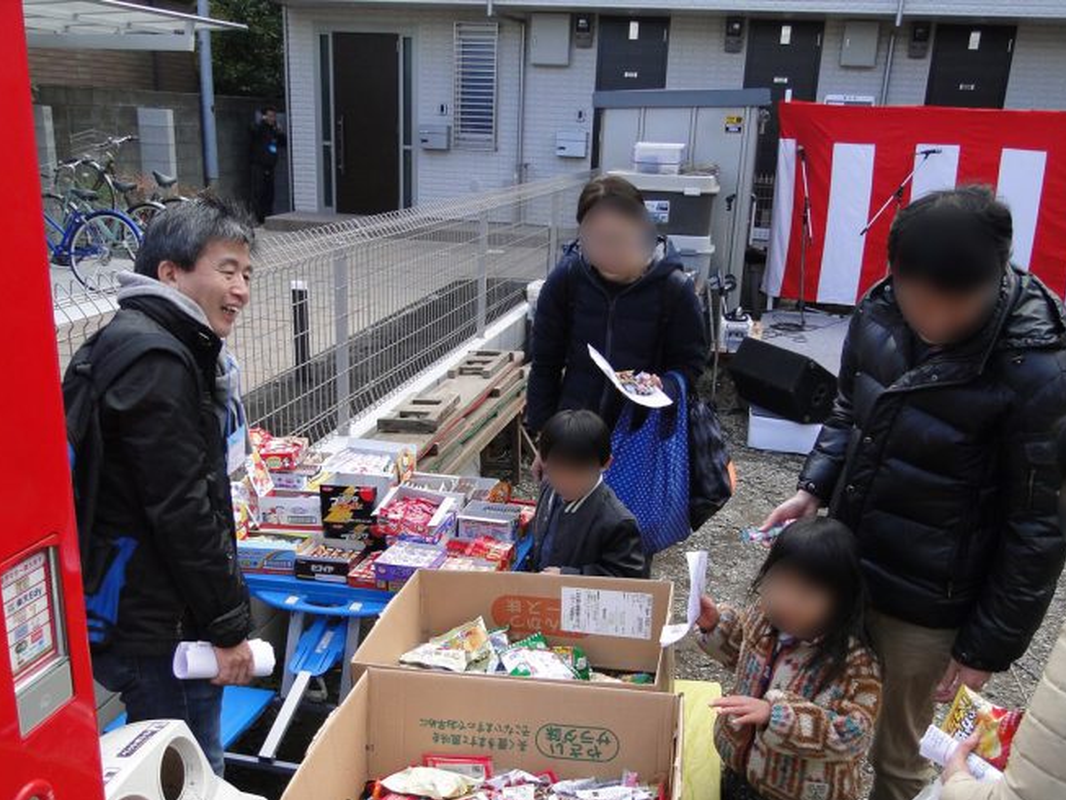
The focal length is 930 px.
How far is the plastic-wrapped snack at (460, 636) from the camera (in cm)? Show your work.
Edges: (436, 646), (485, 623)
Physical size ≈ 16.1 cm
Size in the image = √((485 − 436)² + (646 − 623)²) = 54 px
Depth = focal length × physical size ÷ size in the image = 930 × 16.1 ÷ 54 = 277.3 cm
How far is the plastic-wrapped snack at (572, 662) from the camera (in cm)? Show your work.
Edges: (559, 645), (588, 680)
Physical size ≈ 13.5 cm
Size in the image = √((588 − 559)² + (680 − 645)²) = 45 px
Depth = focal length × physical size ÷ size in the image = 930 × 13.5 ÷ 45 = 279.0 cm
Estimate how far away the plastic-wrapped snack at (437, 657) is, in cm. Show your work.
Edges: (401, 655), (468, 663)
Physical size ≈ 18.9 cm
Size in the image = √((468 − 401)² + (663 − 655)²) = 67 px
Depth = focal length × physical size ÷ size in the image = 930 × 18.9 ÷ 67 = 262.3 cm
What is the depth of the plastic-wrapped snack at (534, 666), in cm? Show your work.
Edges: (501, 662), (573, 668)
Physical size ≈ 21.0 cm
Size in the image = √((573 − 501)² + (668 − 662)²) = 72 px
Depth = focal length × physical size ÷ size in the image = 930 × 21.0 ÷ 72 = 271.2 cm
